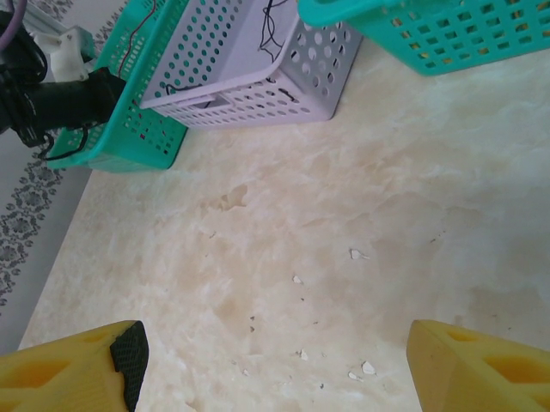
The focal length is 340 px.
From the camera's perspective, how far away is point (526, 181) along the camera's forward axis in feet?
0.601

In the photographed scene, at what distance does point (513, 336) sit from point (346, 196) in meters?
0.135

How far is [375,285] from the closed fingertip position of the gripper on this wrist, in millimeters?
140

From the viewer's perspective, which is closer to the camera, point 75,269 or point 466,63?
point 466,63

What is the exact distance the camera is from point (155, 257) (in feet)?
1.361

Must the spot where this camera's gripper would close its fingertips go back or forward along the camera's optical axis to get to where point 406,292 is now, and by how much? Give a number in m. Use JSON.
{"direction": "forward", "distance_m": 0.109}

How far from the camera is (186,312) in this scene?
13.10 inches

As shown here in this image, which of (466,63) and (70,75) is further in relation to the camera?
(70,75)

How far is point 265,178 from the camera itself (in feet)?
1.089

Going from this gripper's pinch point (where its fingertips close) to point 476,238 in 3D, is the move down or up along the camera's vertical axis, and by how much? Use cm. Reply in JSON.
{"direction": "up", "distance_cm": 1.9}

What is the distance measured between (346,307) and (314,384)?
53 mm

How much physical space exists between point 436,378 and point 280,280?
194 mm

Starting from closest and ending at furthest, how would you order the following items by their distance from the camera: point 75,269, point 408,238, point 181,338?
1. point 408,238
2. point 181,338
3. point 75,269

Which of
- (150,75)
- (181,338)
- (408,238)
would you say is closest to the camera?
(408,238)

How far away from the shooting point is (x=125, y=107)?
1.295 feet

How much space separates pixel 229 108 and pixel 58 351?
29.8cm

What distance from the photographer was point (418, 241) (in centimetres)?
21.0

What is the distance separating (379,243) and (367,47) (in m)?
0.189

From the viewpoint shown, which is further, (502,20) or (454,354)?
(502,20)

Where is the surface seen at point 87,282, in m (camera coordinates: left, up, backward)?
(0.291, -0.114, -0.520)

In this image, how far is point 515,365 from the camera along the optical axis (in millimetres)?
71

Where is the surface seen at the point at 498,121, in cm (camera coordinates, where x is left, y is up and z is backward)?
(-13.7, 5.4, -20.5)

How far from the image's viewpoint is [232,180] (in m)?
0.367

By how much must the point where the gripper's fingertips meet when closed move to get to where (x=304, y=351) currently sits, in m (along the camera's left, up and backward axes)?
(-0.020, -0.062, -0.139)

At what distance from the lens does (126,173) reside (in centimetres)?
58.3

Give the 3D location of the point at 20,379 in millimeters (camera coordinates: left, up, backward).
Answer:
(52, -35, -68)

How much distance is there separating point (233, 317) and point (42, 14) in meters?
0.815
